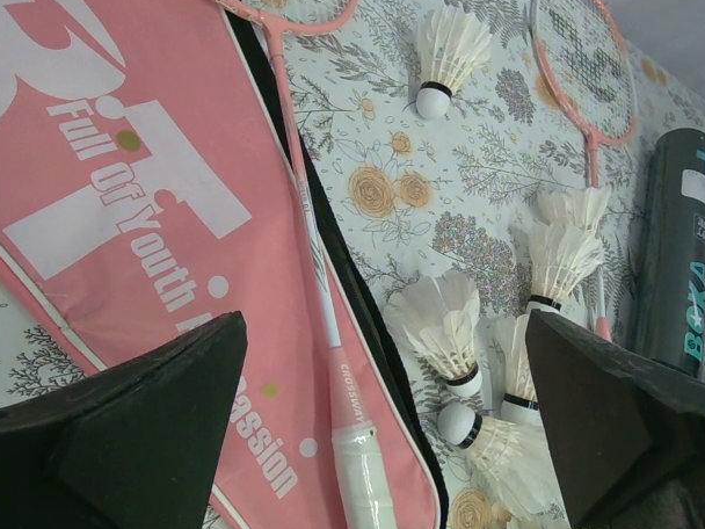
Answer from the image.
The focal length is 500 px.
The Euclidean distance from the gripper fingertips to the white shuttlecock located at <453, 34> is 311 mm.
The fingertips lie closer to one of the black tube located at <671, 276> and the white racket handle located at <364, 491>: the white racket handle.
